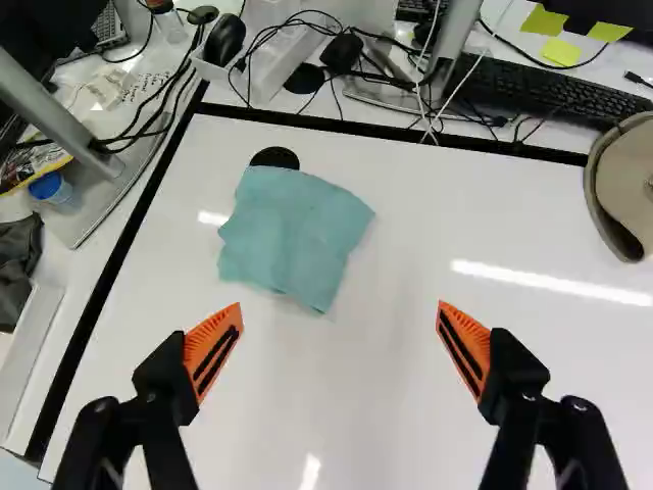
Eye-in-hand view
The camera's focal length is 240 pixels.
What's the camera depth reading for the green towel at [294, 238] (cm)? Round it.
35
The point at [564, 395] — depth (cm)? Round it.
31
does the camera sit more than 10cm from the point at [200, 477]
Yes.
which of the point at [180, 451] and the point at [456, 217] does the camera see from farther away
point at [456, 217]
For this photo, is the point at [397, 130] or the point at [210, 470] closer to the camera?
point at [210, 470]
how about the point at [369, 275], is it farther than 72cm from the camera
No.
